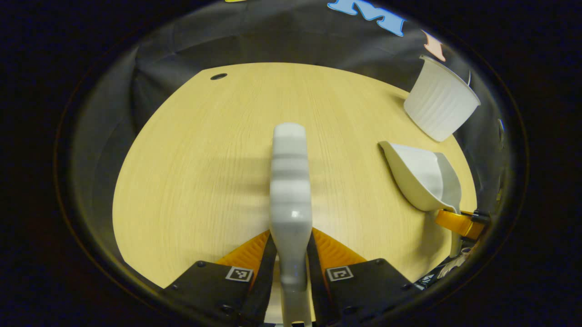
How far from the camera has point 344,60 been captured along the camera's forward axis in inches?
15.87
